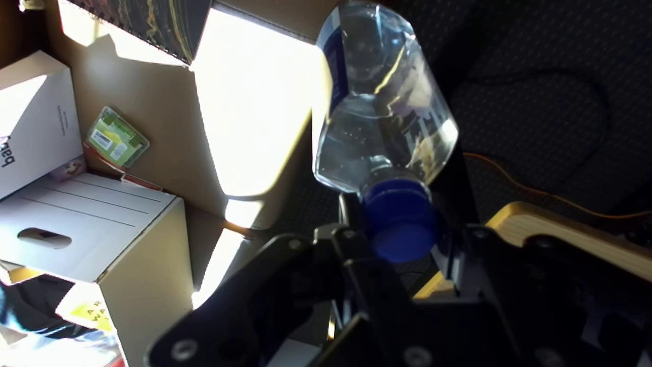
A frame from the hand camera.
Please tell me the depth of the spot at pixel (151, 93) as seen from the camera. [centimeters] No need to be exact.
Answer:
64cm
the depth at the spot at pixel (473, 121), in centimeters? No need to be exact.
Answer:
112cm
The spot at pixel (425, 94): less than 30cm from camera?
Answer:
yes
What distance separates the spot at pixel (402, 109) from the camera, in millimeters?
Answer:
178mm
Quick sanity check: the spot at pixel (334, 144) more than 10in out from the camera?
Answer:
no
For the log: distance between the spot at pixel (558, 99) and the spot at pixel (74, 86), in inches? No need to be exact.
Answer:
46in
